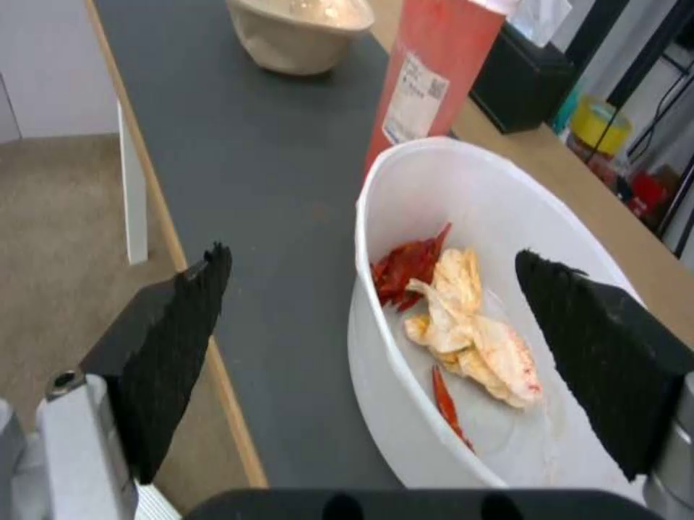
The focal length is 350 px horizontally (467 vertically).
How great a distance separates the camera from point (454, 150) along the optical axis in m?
0.310

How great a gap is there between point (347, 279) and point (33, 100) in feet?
4.490

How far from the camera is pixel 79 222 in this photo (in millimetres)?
1076

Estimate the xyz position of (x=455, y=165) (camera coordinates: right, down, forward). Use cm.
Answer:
(9.9, -6.3, 31.8)

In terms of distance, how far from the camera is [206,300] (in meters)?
0.107

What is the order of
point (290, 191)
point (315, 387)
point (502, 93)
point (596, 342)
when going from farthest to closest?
1. point (502, 93)
2. point (290, 191)
3. point (315, 387)
4. point (596, 342)

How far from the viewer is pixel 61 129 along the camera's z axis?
1.222 meters

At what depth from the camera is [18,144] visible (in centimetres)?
113.8

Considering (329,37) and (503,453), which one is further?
(329,37)

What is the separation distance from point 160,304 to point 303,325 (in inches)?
7.44

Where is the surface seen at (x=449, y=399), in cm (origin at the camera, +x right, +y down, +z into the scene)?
(8.0, 8.4, 27.5)

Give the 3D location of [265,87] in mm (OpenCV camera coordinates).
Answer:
(-93, -145, 397)

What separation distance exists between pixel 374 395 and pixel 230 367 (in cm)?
10.0

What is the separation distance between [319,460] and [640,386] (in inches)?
7.56

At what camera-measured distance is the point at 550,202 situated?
301 mm

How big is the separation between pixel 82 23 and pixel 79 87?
0.175 meters

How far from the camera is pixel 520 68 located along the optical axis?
20.84 inches

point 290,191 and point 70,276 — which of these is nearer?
point 290,191

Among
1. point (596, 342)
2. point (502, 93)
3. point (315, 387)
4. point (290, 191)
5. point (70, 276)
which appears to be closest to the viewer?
point (596, 342)

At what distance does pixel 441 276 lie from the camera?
0.332m

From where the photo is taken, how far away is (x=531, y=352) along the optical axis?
322 mm

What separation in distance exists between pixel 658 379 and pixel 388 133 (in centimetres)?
25.3

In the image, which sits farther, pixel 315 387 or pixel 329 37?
pixel 329 37
